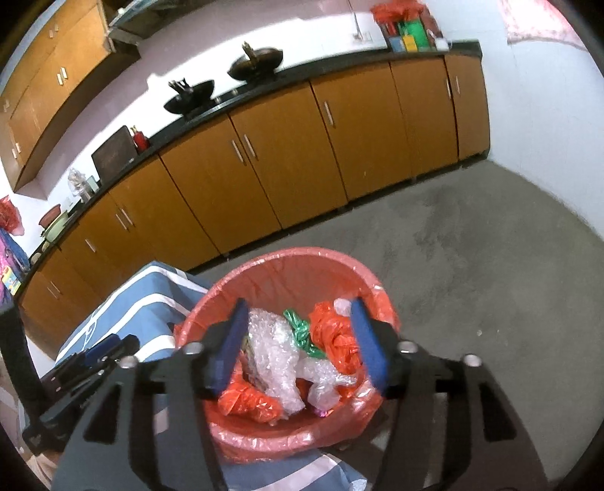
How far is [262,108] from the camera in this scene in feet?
2.842

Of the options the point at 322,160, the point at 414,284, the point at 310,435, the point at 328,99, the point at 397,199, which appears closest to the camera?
the point at 310,435

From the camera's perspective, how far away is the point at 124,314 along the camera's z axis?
1.251 ft

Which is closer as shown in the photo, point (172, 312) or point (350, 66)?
point (172, 312)

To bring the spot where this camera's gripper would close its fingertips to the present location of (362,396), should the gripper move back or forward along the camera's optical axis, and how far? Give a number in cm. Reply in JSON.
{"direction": "forward", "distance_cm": 3.3}

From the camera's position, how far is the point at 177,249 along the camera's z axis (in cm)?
118.4

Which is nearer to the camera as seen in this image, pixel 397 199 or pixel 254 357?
pixel 254 357

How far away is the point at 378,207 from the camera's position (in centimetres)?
120.4

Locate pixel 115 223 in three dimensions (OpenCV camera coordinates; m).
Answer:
(-1.053, -0.130, 1.003)

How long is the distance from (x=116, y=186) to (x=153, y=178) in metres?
0.246

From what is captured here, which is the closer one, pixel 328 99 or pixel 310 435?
pixel 310 435

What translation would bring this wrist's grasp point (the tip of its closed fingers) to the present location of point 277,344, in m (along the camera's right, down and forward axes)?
(-0.031, 0.090, 0.151)

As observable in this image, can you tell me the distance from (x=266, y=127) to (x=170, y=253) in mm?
868

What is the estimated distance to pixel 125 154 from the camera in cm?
122.0

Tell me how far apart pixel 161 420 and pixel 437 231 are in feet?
3.664

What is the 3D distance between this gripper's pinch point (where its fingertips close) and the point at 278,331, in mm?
214

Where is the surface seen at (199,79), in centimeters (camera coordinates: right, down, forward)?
(-66.0, -109.0, 112.0)

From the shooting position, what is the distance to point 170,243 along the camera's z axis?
115.4cm

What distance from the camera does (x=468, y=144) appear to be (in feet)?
3.548

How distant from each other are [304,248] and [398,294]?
0.584m

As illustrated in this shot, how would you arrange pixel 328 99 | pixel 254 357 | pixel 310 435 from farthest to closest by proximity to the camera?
pixel 328 99, pixel 254 357, pixel 310 435

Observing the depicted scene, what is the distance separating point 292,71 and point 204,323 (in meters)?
1.528

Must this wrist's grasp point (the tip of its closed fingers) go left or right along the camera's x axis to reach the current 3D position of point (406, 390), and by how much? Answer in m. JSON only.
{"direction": "right", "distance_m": 0.034}

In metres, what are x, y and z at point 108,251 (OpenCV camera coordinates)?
(-1.199, 0.032, 1.083)

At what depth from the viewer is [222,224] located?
116.2 cm

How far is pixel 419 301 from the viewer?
719mm

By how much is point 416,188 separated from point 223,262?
122.3 cm
